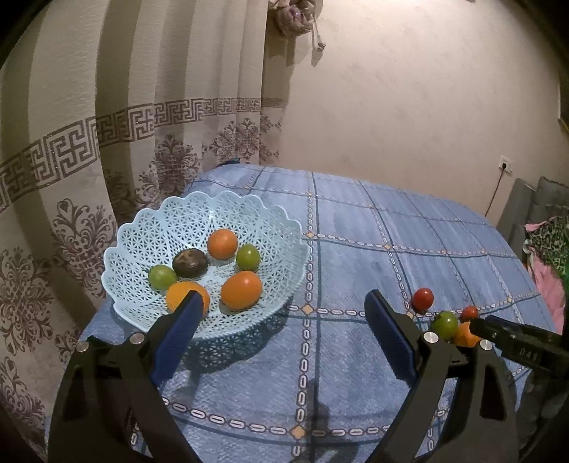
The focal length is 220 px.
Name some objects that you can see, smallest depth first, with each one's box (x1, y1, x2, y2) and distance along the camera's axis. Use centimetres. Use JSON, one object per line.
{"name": "green fruit", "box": [431, 311, 458, 340], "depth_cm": 17.9}
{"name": "orange fruit", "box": [165, 281, 210, 316], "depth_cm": 18.0}
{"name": "orange fruit", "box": [220, 271, 262, 311], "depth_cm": 19.6}
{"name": "green fruit", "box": [148, 264, 177, 291], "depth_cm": 20.3}
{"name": "red tomato", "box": [411, 288, 434, 313], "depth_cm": 21.6}
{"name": "green fruit", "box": [236, 244, 261, 271], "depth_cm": 24.1}
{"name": "light blue plastic basket", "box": [102, 191, 308, 339], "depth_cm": 24.6}
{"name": "orange fruit", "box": [207, 229, 238, 260], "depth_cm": 24.7}
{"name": "beige patterned curtain", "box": [259, 0, 297, 165], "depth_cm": 80.2}

